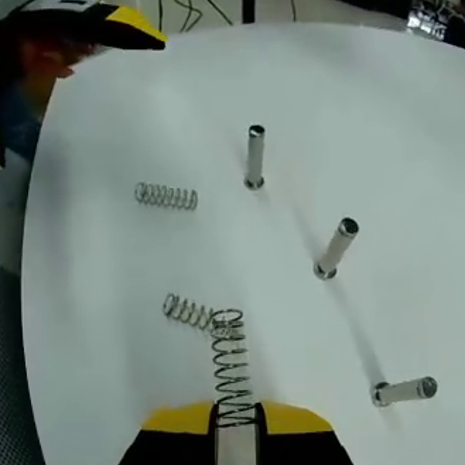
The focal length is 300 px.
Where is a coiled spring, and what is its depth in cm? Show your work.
Location: (181, 310)
Edge pixels: (165, 303), (211, 321)
Size in the image = √((211 − 165)² + (321 − 303)²) = 49 px
Real size ≈ 3.4 cm
Distance = focal length × real size / size in the image = 300 × 3.4 / 49 = 20.8 cm
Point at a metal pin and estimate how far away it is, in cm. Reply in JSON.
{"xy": [423, 387], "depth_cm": 12.3}
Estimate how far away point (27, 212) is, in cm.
24.9
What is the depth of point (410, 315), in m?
0.193
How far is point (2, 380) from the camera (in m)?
0.183
